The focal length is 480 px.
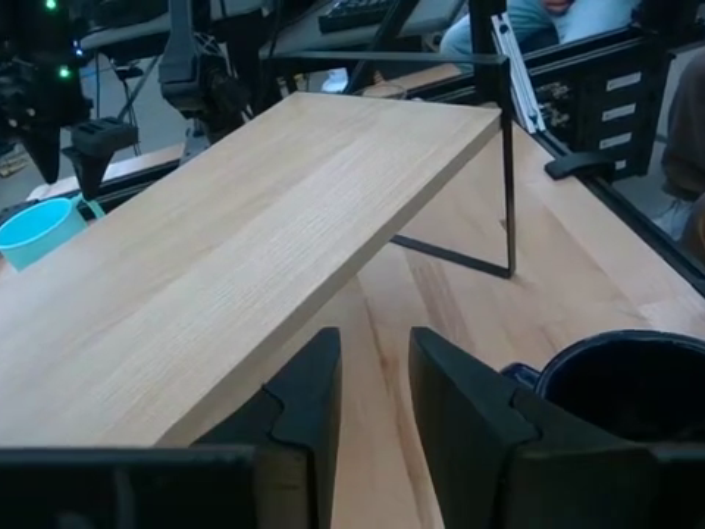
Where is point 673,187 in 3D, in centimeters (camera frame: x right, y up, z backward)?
(95.1, 22.9, -144.1)

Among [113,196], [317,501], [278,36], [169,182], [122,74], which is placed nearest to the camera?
[317,501]

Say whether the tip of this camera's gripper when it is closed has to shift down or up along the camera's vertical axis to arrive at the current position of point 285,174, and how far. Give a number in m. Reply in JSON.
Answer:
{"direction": "up", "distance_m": 0.079}

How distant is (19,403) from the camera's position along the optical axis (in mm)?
203

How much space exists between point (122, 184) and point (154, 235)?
18.85 inches

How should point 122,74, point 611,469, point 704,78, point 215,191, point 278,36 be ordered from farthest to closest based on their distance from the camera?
point 704,78 → point 122,74 → point 278,36 → point 215,191 → point 611,469

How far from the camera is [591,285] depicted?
37.4 cm

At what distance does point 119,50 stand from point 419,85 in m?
0.72

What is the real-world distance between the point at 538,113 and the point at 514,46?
0.09m

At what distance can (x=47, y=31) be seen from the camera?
413 millimetres

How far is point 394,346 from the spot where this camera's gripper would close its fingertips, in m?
0.27

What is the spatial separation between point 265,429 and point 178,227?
0.828 ft

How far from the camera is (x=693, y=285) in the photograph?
352 millimetres

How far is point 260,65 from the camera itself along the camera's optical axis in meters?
0.90

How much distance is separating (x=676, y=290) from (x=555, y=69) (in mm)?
408

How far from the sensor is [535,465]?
2.14 inches

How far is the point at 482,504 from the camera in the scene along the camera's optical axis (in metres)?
0.07

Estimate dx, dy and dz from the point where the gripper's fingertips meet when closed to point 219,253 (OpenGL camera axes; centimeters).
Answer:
(-7.9, 2.6, -14.8)

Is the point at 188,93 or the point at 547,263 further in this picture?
the point at 188,93

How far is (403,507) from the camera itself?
0.909ft

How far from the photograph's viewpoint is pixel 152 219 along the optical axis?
0.31m

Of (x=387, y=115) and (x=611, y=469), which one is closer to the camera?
(x=611, y=469)

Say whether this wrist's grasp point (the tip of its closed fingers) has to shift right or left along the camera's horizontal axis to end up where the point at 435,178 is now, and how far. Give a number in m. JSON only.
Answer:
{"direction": "right", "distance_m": 0.041}

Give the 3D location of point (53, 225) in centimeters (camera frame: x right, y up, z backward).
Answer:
(-29.9, 3.9, -46.0)

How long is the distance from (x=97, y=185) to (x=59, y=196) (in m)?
0.30

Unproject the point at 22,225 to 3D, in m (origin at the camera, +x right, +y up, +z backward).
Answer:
(-0.357, 0.042, -0.496)
